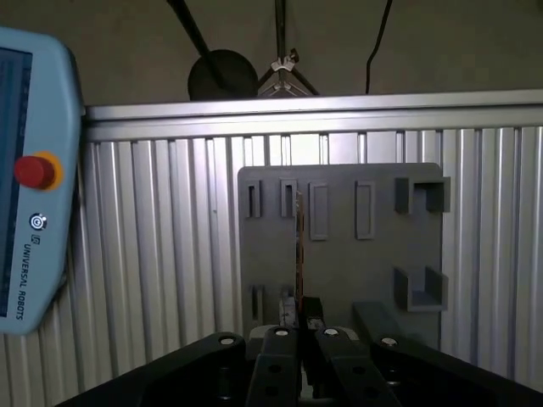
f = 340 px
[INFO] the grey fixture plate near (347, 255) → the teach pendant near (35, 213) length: 310 millimetres
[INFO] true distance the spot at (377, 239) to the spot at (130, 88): 1167 millimetres
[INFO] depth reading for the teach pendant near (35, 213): 319 millimetres
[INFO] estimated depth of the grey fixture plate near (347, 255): 346 millimetres
